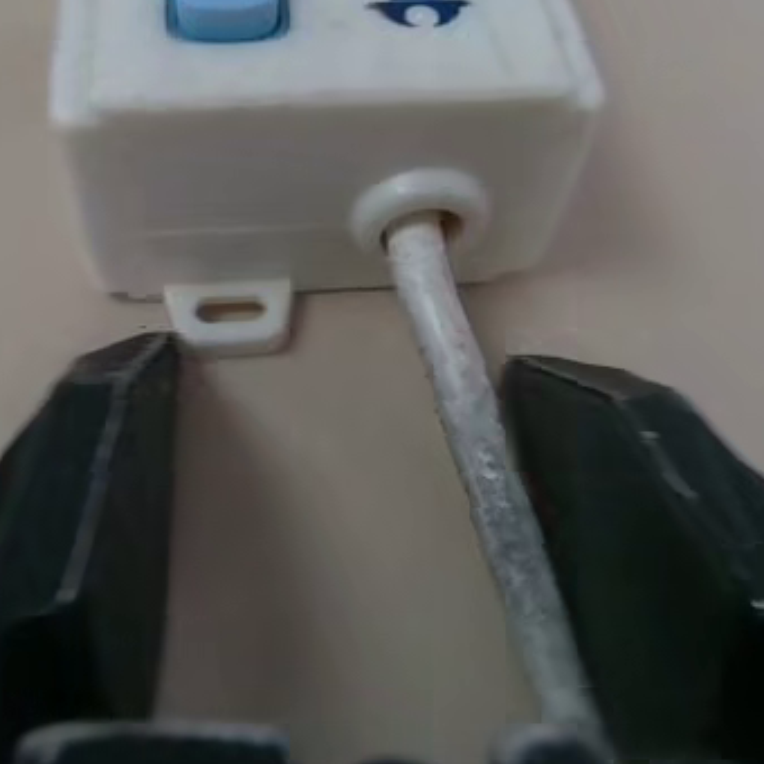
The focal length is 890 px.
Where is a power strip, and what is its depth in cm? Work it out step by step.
Location: (322, 39)
Edge pixels: (57, 51), (587, 51)
Apparent span = 587 - 57 = 530 px
True span: about 5.8 cm
Distance = focal length * true span / apparent span = 890 * 5.8 / 530 = 9.7 cm
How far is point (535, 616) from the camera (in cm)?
8.2
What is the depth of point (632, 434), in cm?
7.3
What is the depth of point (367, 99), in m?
0.090
